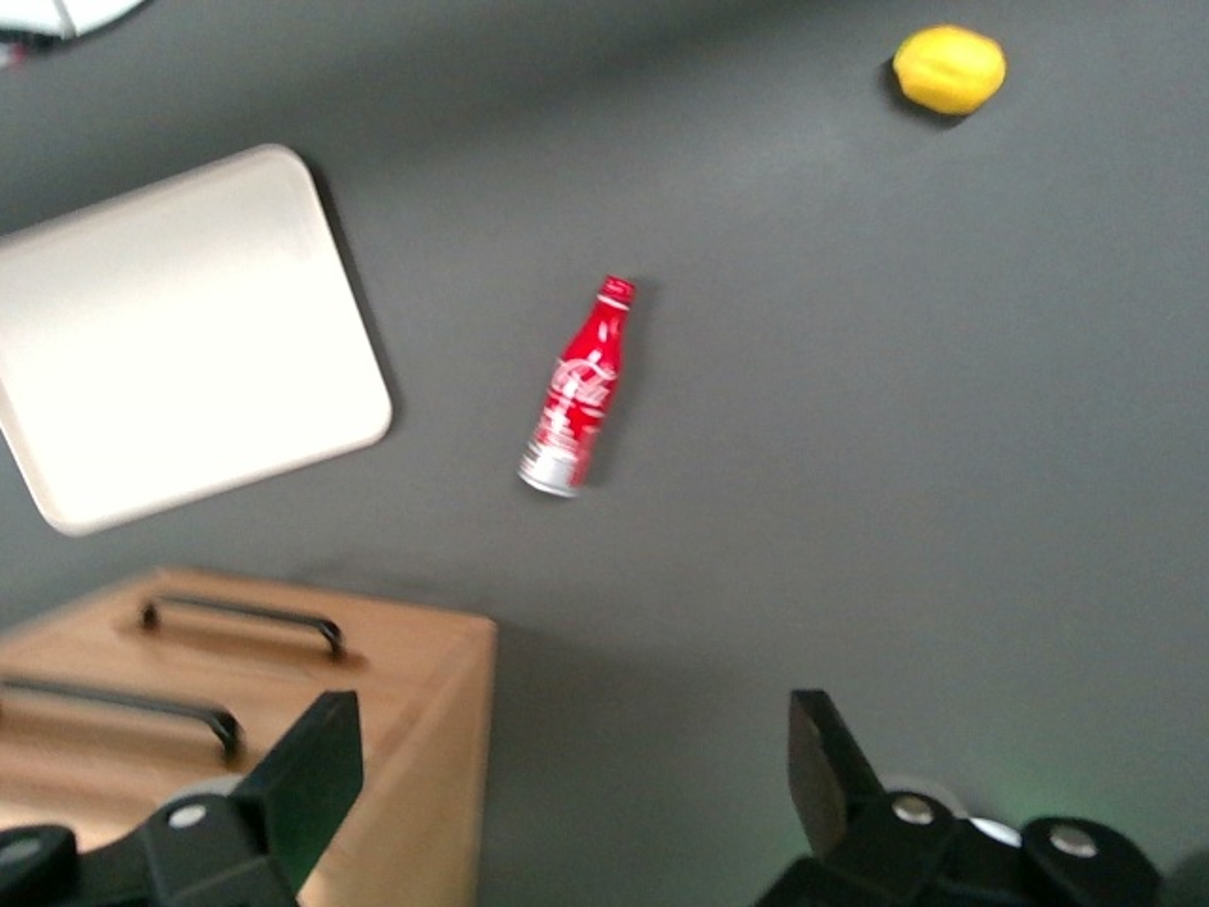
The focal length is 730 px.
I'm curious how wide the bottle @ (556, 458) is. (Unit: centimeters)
5 centimeters
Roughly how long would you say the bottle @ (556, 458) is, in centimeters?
18 centimeters
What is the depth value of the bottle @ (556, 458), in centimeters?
61 centimeters
